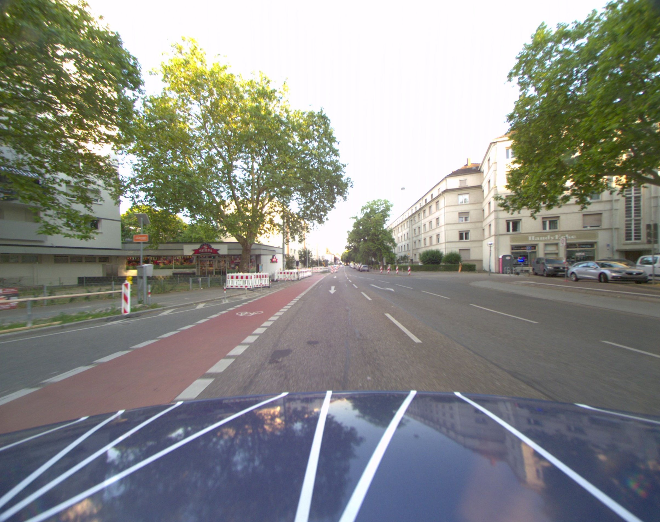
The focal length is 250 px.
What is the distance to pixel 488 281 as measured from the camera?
782 inches

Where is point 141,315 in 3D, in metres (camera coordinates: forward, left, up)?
(9.04, 6.89, -1.99)

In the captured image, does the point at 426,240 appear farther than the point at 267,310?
Yes

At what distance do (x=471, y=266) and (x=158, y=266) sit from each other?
3752 cm

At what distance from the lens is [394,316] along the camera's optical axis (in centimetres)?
773

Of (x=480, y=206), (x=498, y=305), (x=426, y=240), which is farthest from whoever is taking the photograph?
(x=426, y=240)

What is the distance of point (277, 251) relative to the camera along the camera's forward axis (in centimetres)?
3686

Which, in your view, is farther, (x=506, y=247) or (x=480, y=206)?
(x=480, y=206)

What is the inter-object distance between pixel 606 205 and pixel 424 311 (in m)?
33.5

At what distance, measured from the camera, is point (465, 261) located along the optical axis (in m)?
40.5

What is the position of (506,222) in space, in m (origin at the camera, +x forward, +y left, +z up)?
(30.76, -21.71, 4.73)

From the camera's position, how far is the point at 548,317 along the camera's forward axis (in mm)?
7608

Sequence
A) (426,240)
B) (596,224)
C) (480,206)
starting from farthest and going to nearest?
(426,240) > (480,206) > (596,224)

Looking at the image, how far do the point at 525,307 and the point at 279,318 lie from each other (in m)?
9.08

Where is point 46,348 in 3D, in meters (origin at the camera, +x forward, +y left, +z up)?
(5.59, 6.42, -1.98)

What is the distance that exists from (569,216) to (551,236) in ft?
8.84

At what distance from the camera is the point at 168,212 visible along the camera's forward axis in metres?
23.7

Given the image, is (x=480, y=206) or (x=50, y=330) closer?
(x=50, y=330)

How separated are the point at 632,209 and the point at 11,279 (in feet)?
188

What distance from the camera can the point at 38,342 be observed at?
20.3 feet

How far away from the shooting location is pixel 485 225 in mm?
38018

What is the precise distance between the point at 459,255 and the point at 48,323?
3896 centimetres

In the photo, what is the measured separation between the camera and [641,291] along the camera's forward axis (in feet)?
39.4
